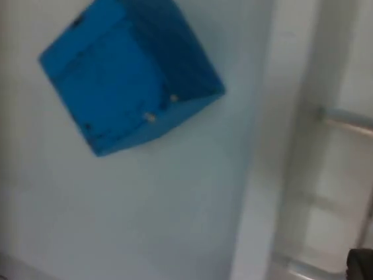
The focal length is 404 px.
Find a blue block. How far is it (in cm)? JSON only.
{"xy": [126, 73], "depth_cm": 15.8}
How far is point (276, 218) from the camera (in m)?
0.14
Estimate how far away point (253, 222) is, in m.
0.14
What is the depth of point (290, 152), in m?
0.14
